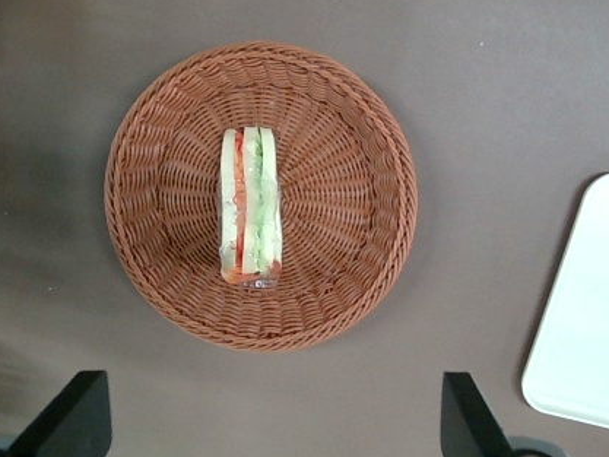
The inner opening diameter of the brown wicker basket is 0.276 m.
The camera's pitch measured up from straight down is 14°.
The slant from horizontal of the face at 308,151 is 1°.
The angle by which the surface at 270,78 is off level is 40°.
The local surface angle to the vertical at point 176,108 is 36°.
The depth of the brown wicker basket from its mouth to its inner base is 0.042 m.
